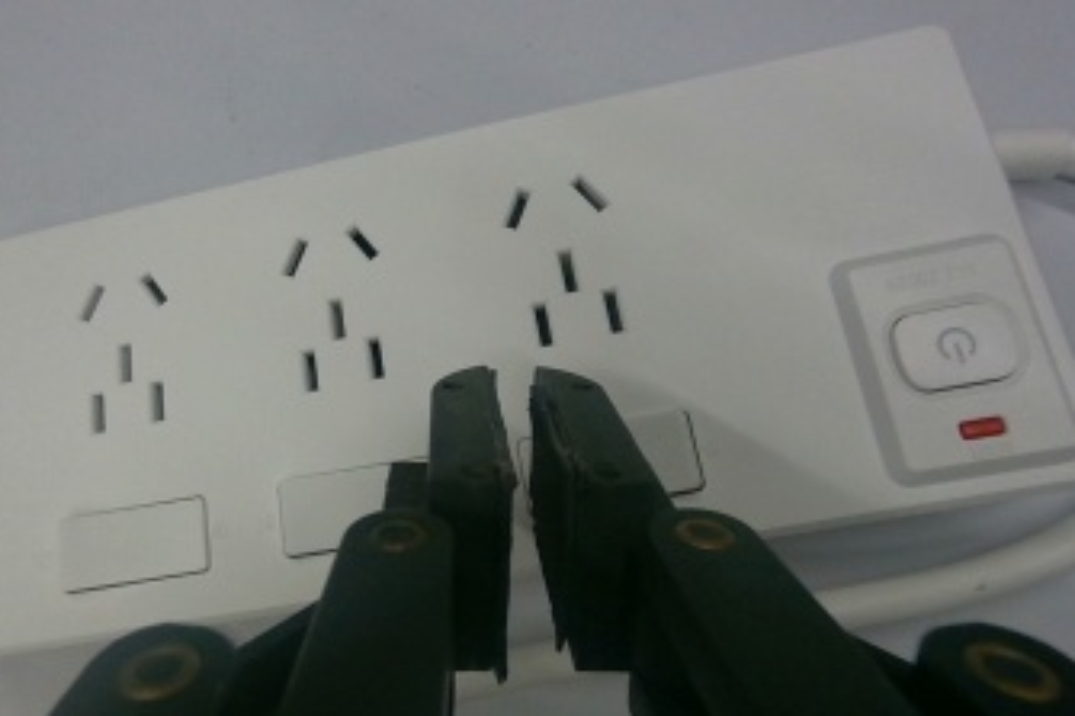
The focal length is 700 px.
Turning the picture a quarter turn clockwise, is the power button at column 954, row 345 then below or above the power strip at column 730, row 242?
below
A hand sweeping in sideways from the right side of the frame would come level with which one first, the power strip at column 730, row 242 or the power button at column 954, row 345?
the power button
